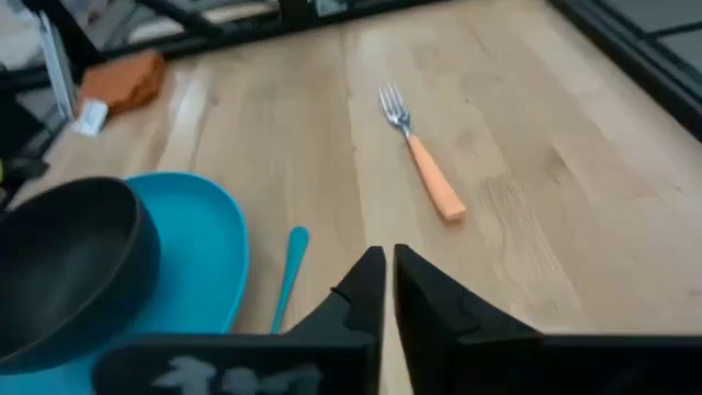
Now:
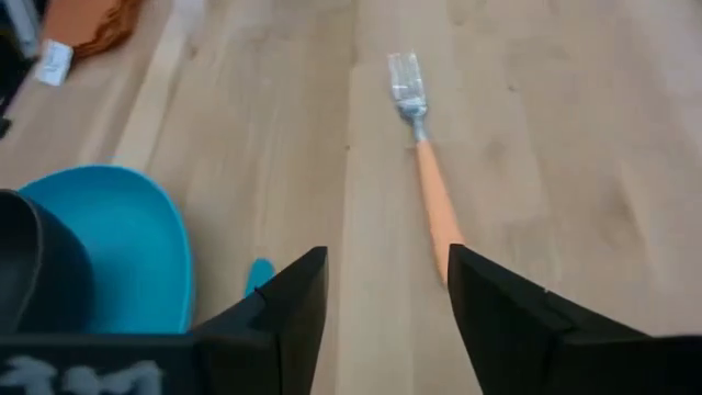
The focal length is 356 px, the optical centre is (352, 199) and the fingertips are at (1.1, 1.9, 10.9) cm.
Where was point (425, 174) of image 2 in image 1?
[418, 156]
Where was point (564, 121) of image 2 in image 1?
[507, 116]
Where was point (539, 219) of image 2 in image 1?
[504, 174]
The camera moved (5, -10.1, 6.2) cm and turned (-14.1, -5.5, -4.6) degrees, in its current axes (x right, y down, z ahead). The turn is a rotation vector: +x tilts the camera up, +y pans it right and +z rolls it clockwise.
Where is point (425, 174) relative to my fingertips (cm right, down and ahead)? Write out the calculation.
In image 1: (418, 156)
Lens distortion: small
Without the rotation = (418, 156) rotated by (14.1, 5.5, 4.6) degrees = (467, 68)
Shift in y = 68 − 174 = -106 px
Pixels from centre = 68 − 199 = -131 px
Depth = (focal length × move down − pixels from centre × move ahead) / shift = (356 × (-10.1) − (-131) × 6.2) / (-106) = (-3595.6 − (-812.2)) / (-106) = -2783.4 / (-106) = 26.3 cm
Right of the camera = (x − centre x) × depth / focal length = (425 − 352) × 26.3 / 356 = 5.4 cm
Down from the camera = (y − centre y) × depth / focal length = (174 − 199) × 26.3 / 356 = -1.8 cm
Offset = (right, down, depth) − fingertips = (5.4, -1.8, 26.3) − (1.1, 1.9, 10.9) = (4.3, -3.7, 15.4) cm
Between the fingers? no
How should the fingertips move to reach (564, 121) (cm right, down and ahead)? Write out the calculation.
In image 1: (507, 116)
Lens distortion: small
Without the rotation = (507, 116) rotated by (14.1, 5.5, 4.6) degrees = (578, 25)
Shift in y = 25 − 121 = -96 px
Pixels from centre = 25 − 199 = -174 px
Depth = (focal length × move down − pixels from centre × move ahead) / shift = (356 × (-10.1) − (-174) × 6.2) / (-96) = (-3595.6 − (-1078.8)) / (-96) = -2516.8 / (-96) = 26.2 cm
Right of the camera ≈ 15.8 cm
Down from the camera ≈ -5.8 cm
Offset = (right, down, depth) − fingertips = (15.8, -5.8, 26.2) − (1.1, 1.9, 10.9) = (14.7, -7.7, 15.3) cm
Between the fingers? no
